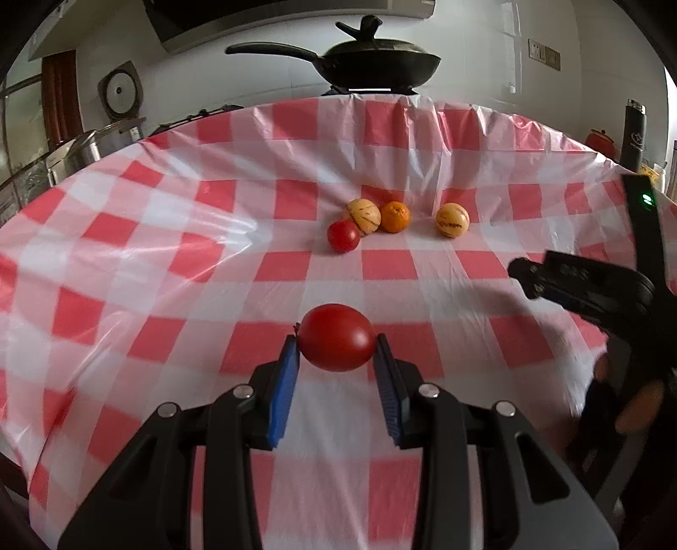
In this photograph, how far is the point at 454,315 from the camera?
21.5 centimetres

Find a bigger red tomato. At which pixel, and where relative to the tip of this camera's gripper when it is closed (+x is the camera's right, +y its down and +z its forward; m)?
(337, 343), offset (0.001, -0.006, -0.019)

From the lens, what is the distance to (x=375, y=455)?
0.427 feet

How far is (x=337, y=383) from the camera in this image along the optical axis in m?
0.173

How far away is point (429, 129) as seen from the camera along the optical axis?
0.258 m

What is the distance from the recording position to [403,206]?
0.313 meters

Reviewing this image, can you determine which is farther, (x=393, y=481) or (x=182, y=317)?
(x=182, y=317)

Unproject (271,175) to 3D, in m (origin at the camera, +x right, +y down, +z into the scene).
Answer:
(-0.087, -0.135, 0.317)

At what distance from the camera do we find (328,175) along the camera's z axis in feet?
1.032

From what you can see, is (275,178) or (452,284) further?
(275,178)

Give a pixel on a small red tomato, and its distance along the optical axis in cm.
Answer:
(343,236), 28.4 cm

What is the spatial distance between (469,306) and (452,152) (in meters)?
0.198

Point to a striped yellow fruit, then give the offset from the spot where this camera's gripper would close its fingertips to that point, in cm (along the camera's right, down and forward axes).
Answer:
[363, 217], offset (3.1, -10.6, 16.7)

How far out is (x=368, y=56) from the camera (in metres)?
0.364

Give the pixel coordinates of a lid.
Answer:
[375,46]

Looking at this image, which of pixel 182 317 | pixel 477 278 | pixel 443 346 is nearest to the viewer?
pixel 443 346

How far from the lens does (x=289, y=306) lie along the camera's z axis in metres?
0.237

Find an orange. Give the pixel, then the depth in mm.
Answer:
(394,217), 311 mm

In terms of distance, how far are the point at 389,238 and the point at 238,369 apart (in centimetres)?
23.1

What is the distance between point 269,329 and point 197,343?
69 millimetres

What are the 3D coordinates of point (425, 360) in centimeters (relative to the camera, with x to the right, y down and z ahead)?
(6.7, 6.2, 18.3)

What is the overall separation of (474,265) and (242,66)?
36.88 inches
